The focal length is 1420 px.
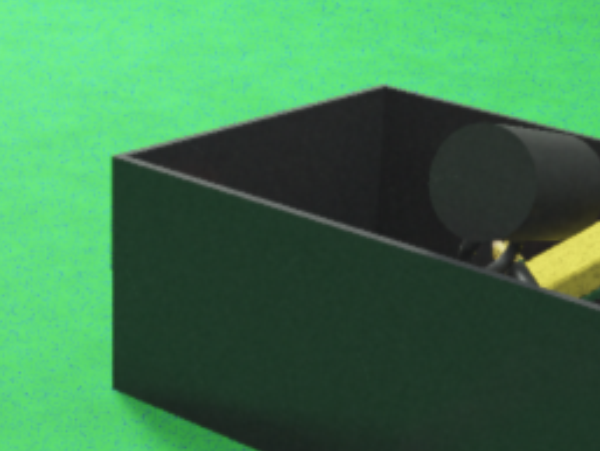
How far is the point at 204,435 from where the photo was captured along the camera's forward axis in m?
0.952

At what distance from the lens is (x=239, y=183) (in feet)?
3.453

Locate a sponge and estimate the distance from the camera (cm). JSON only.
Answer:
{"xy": [591, 262], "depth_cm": 91.5}

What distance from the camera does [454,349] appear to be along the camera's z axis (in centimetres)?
80.9

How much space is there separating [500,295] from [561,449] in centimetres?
9.3

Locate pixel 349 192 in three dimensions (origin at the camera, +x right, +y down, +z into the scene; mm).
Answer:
(40, -27, 1163)

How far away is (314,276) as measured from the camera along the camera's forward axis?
0.865 metres

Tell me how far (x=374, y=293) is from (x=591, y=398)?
0.150 metres

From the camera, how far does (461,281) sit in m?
0.794

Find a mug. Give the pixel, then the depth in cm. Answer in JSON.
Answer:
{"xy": [514, 188], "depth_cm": 81.4}

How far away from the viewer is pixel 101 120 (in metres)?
1.638

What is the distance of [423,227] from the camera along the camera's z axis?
1.175 metres

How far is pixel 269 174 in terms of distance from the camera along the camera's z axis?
107.7 cm

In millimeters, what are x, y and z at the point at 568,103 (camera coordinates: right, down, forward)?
(348, -159, 1820)
